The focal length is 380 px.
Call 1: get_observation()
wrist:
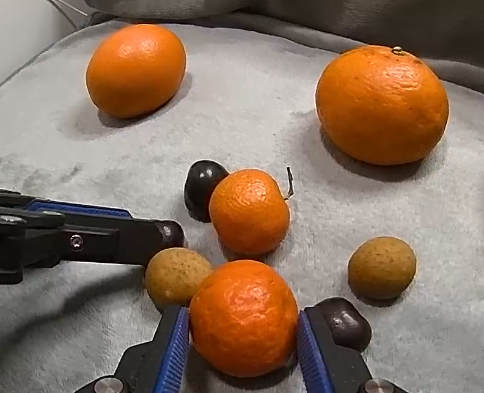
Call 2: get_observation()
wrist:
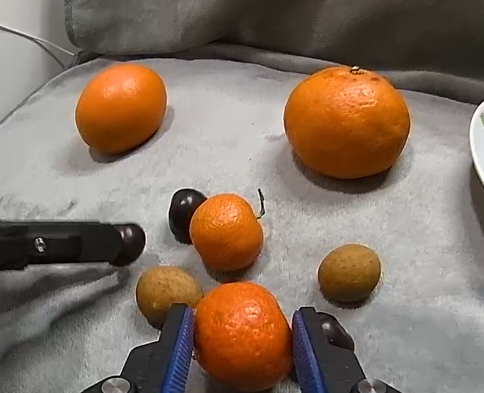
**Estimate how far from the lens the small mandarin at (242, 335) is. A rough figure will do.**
11 cm

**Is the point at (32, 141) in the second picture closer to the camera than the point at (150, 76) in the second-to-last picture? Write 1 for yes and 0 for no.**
0

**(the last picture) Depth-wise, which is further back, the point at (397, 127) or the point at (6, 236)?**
the point at (397, 127)

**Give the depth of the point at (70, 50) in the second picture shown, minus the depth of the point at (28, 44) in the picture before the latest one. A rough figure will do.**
7 cm

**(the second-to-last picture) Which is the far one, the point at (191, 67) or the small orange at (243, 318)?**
the point at (191, 67)

